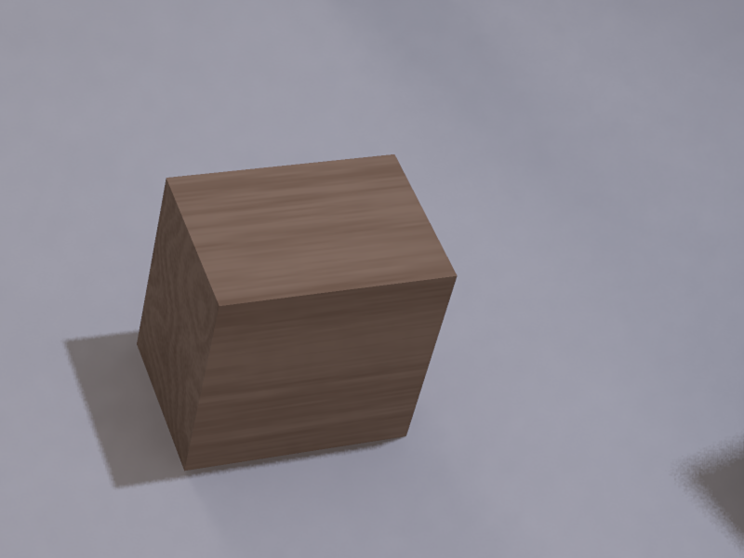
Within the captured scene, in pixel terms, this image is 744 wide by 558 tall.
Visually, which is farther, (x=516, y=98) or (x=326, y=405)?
(x=516, y=98)

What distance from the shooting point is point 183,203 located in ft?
1.853

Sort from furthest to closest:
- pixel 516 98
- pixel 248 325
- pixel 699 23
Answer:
pixel 699 23, pixel 516 98, pixel 248 325

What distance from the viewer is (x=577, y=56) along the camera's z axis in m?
0.748

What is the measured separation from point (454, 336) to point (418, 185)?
0.064 meters

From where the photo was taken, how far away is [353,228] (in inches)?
22.47

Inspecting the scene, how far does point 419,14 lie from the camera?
2.452 ft

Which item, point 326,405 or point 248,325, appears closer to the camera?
point 248,325

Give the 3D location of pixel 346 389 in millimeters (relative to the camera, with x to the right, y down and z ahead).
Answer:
(-7, 29, 585)

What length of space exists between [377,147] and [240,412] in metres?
0.146

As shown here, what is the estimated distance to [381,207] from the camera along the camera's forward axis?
57.8 cm

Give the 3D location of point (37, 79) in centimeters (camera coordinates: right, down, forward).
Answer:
(-10.5, -6.3, 68.5)

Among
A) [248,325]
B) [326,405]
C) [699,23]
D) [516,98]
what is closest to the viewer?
[248,325]

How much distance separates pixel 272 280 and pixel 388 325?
0.037m

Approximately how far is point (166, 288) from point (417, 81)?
17.1 cm

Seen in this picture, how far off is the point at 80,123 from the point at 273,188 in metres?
0.121

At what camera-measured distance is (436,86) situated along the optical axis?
0.721 metres

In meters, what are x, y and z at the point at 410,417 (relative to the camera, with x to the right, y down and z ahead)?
(0.011, 0.038, 0.604)

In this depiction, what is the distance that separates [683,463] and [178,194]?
0.168 meters

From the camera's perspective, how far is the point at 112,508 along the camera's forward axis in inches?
22.54

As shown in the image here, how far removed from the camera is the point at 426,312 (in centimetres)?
57.3

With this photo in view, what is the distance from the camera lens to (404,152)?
27.37 inches
